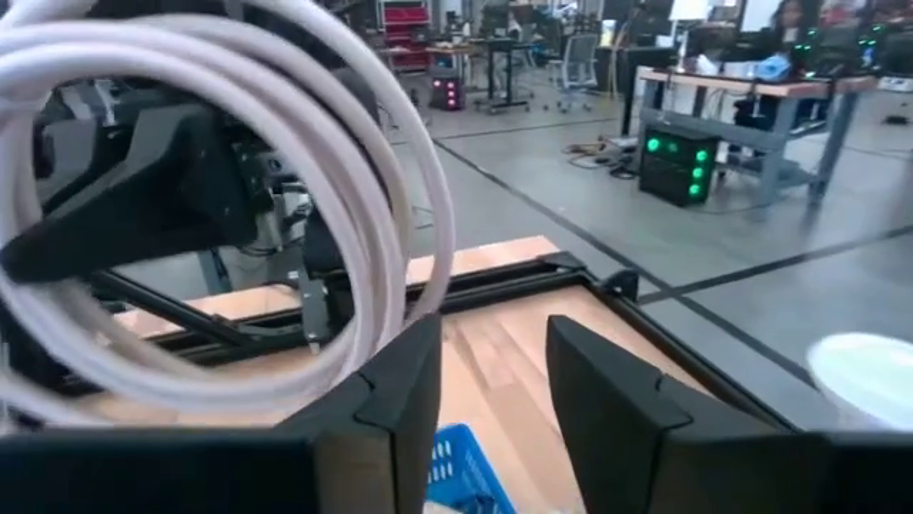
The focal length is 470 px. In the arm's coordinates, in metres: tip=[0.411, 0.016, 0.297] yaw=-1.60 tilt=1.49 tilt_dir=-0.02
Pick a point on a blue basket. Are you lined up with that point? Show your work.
Blue basket: at (464, 486)
Where the gripper would land if lowered straight down: below the picture
Gap right in the picture ≈ -0.021 m
Gap up in the picture ≈ 0.194 m
Picture right, in the arm's axes = (cos(yaw), sin(yaw)) = (cos(-1.60), sin(-1.60)) = (-0.029, -1.000)
Picture up, in the arm's axes = (-sin(yaw), cos(yaw)) = (1.000, -0.029)
Move = gap right × picture right + gap up × picture up = -0.021 × (-0.029, -1.000) + 0.194 × (1.000, -0.029) = (0.195, 0.015) m
Goal = tip + move = (0.411, 0.016) + (0.195, 0.015) = (0.606, 0.031) m
Distance to move = √(0.195² + 0.015²) = 0.196 m
Lined up (within 0.02 m)? 0.196 ≥ 0.02, so no
